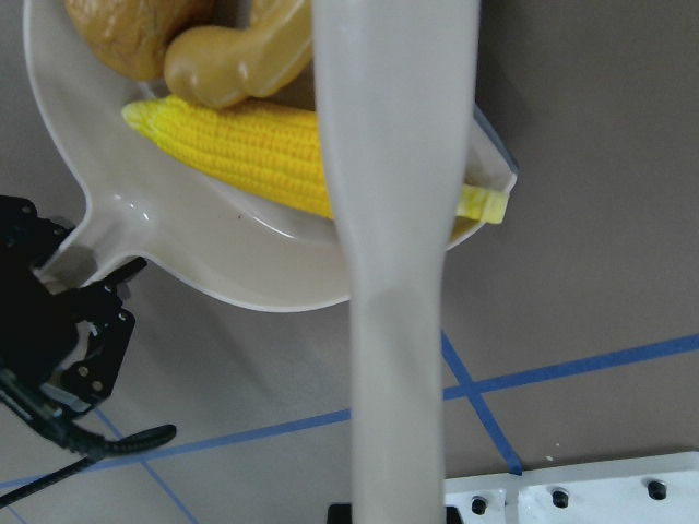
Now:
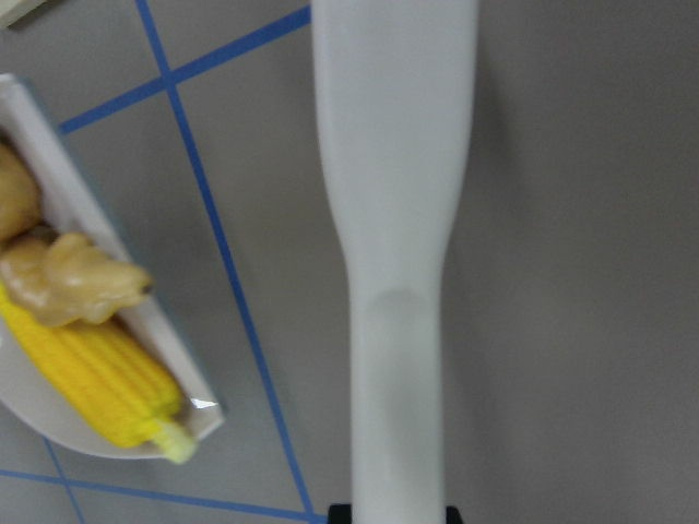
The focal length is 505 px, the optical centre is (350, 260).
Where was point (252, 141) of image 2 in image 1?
out of view
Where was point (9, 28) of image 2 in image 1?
out of view
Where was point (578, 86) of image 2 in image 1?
out of view
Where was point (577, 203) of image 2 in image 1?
out of view
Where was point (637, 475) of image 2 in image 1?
out of view
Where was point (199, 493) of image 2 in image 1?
[305, 413]
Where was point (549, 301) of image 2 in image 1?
out of view
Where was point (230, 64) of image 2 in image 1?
out of view
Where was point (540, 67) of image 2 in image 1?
out of view
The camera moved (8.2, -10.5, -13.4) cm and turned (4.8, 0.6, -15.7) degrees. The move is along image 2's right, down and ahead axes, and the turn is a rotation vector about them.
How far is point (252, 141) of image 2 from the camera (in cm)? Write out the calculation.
In image 1: out of view, so can't triangulate
Depth by eye ~ 36.7 cm
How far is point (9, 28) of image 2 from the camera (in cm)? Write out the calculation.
In image 1: out of view, so can't triangulate
Depth by eye ~ 44.2 cm
